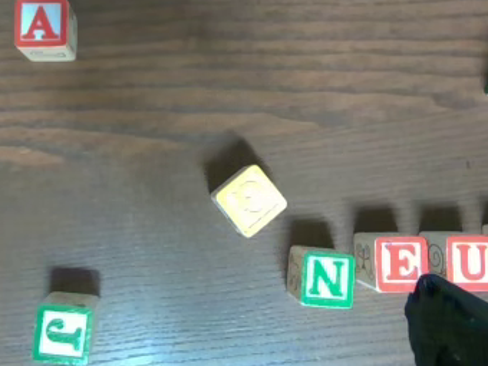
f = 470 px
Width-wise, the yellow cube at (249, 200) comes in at 32 millimeters.
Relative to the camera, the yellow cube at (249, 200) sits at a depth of 260 millimeters.
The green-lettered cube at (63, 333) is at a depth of 247 millimeters.
